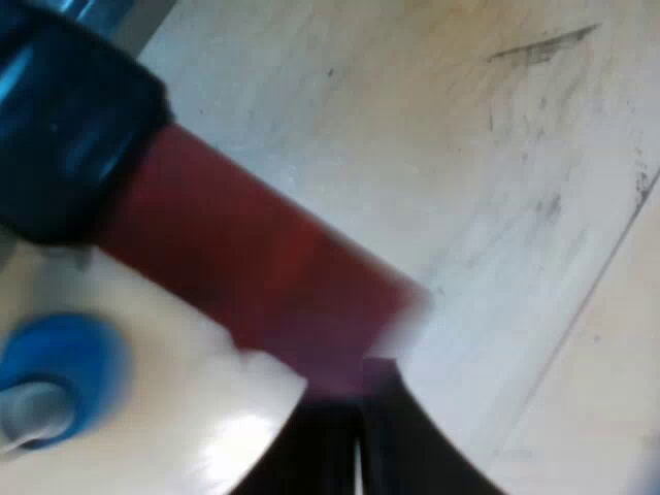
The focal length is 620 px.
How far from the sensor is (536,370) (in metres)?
0.332

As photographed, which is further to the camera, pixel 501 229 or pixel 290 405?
pixel 501 229

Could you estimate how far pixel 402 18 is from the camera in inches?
12.12

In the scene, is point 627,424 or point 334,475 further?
point 627,424

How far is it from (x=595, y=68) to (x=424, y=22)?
105mm

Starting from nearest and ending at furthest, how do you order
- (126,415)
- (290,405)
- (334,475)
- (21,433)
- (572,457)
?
(334,475)
(21,433)
(126,415)
(290,405)
(572,457)

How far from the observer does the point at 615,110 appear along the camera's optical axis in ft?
1.146

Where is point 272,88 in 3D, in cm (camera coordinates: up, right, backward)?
(8.0, -3.0, -28.6)

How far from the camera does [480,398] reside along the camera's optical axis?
0.321m

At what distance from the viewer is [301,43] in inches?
11.46

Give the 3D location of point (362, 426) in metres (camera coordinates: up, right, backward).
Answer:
(-0.025, 0.004, -0.095)

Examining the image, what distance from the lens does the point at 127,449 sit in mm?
263

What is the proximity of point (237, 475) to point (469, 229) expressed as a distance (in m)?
0.163

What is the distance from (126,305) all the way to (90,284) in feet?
0.055

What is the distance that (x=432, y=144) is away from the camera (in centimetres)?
31.3

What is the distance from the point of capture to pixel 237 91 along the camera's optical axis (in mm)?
281

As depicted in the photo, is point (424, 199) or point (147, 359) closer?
point (147, 359)

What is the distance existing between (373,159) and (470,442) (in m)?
0.151

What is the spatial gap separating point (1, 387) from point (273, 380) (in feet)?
0.358

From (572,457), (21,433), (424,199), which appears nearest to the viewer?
(21,433)

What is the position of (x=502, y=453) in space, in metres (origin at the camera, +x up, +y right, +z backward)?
(-0.098, 0.085, -0.324)

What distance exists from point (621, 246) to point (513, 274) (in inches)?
2.81

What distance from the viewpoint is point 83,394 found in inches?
10.12
